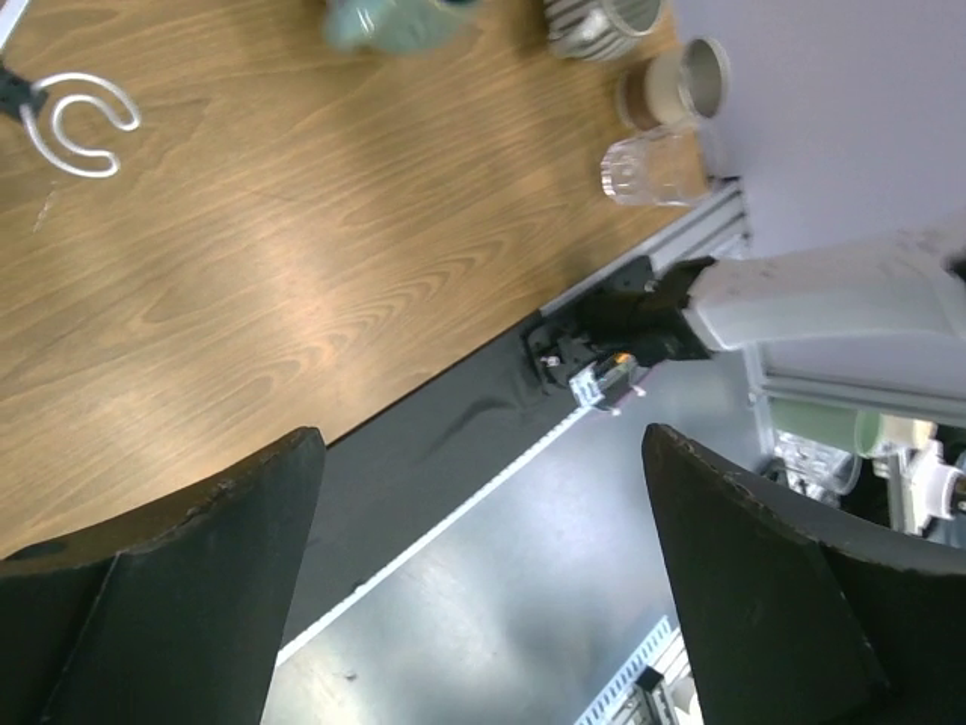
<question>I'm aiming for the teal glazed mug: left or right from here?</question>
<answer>It's left for the teal glazed mug.</answer>
